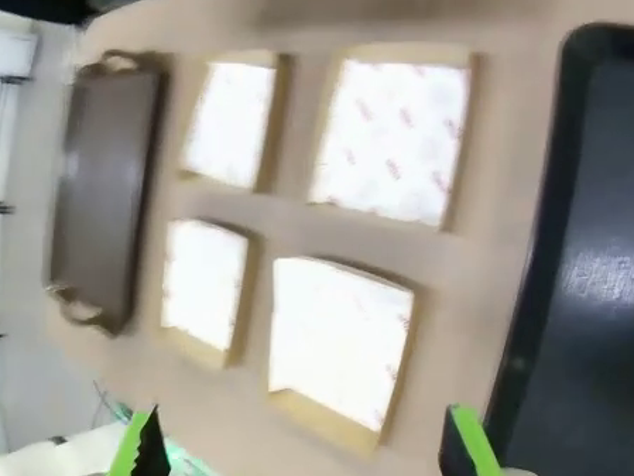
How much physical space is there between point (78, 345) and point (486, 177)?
2.283ft

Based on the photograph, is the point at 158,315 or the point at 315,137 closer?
the point at 315,137

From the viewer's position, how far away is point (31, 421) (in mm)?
3131

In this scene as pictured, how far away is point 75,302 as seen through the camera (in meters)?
0.760

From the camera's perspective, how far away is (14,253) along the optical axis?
3286 mm

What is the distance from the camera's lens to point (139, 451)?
0.360ft

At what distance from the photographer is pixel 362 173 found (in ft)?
1.432

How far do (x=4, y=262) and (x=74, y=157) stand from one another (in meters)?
3.331

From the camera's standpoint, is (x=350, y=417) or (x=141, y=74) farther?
(x=141, y=74)

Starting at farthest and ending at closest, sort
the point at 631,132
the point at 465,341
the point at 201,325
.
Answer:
the point at 201,325
the point at 465,341
the point at 631,132

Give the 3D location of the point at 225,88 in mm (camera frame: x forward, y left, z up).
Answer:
(553, 101, 169)

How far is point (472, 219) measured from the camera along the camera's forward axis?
1.226 ft

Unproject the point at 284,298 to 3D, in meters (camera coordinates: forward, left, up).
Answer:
(0.449, 0.029, -0.053)

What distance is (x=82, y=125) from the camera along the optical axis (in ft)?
2.537

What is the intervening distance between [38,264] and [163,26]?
110.94 inches

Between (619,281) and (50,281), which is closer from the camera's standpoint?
(619,281)

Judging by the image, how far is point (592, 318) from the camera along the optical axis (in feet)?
1.014

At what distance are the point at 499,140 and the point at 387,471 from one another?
287 millimetres

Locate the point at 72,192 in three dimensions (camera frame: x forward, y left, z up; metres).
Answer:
(0.787, 0.405, 0.081)

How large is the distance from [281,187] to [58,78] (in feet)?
10.076

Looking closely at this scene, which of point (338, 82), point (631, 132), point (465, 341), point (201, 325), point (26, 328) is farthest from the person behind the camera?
point (26, 328)

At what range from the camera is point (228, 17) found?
1.847 feet

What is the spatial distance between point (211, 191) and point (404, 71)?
0.259 m
